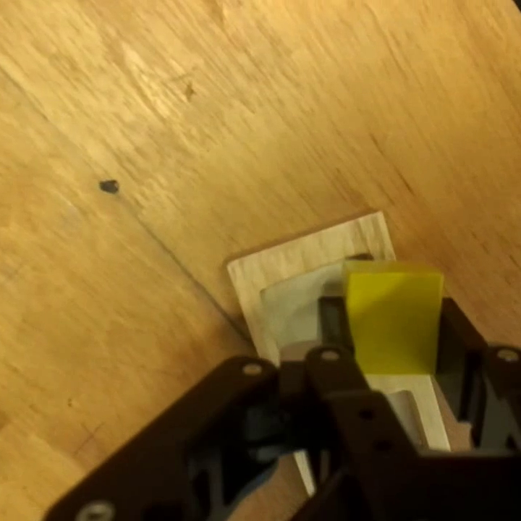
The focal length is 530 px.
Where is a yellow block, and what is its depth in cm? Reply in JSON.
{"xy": [392, 288], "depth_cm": 15.4}
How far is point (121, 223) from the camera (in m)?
0.17
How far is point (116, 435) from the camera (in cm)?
18.5
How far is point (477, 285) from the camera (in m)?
0.19
